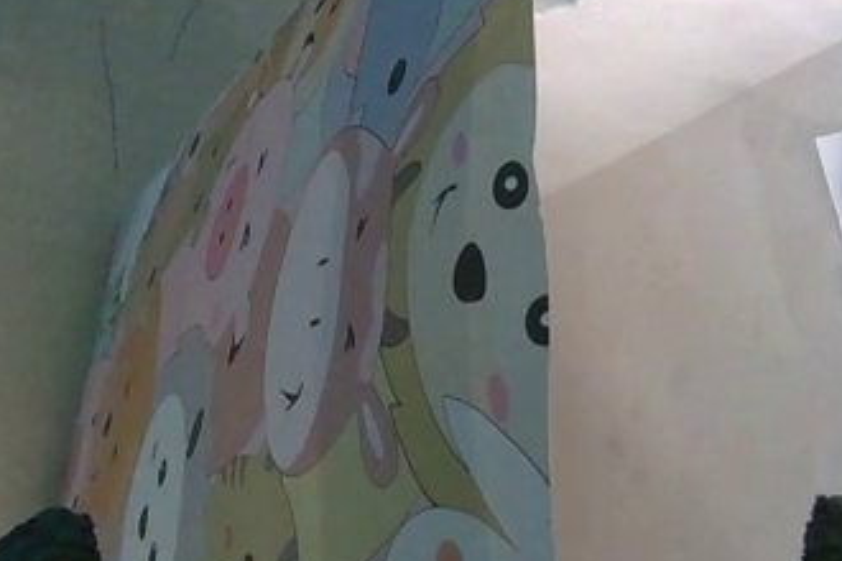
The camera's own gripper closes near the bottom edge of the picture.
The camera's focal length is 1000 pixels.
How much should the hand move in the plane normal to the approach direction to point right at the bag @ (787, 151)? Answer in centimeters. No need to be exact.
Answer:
Right by 8 cm; down by 3 cm.
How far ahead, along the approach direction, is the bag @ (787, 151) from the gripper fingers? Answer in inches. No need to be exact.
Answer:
6 in.
